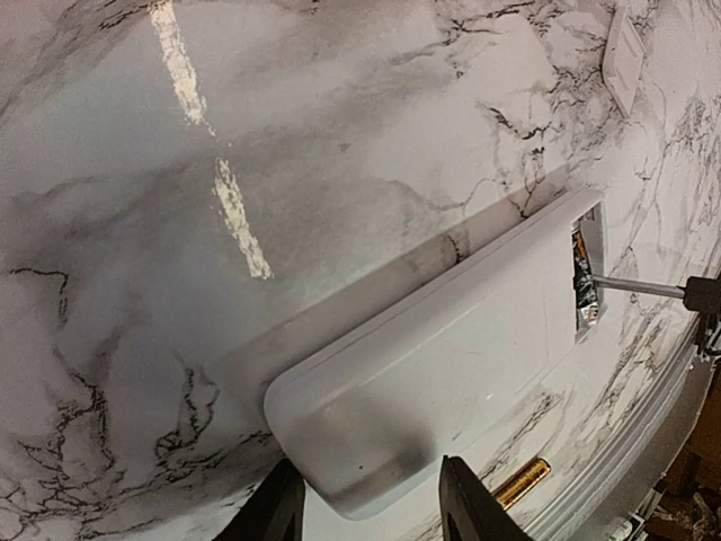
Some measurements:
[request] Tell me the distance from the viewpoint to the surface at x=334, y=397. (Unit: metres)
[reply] Roughly 0.078m.
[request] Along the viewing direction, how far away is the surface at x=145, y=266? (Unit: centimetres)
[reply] Depth: 6.9cm.
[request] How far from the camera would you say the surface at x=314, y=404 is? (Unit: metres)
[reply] 0.077m.
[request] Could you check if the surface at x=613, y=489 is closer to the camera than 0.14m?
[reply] no
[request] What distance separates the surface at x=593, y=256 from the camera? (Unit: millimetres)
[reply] 119mm, roughly.
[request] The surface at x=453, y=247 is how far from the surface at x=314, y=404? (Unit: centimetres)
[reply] ~5.8cm
